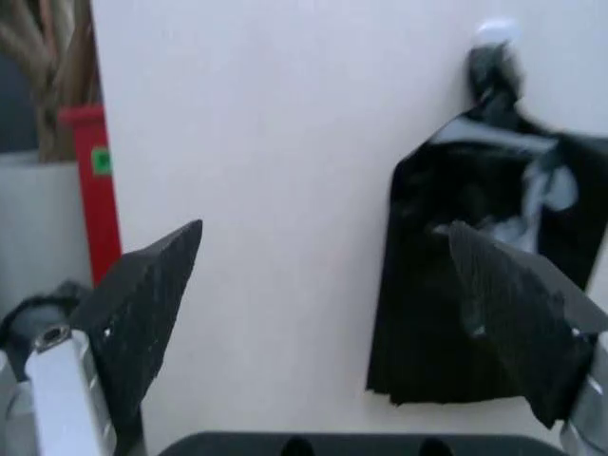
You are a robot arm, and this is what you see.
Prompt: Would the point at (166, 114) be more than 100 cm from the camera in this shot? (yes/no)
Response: No.

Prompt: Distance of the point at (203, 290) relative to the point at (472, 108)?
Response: The straight-line distance between the point at (472, 108) and the point at (203, 290) is 49.6 cm.

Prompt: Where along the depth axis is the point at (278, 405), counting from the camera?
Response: From where the picture was taken, the point at (278, 405) is about 57.7 cm away.

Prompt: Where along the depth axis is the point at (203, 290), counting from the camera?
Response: The estimated depth of the point at (203, 290) from the camera is 54.1 cm.

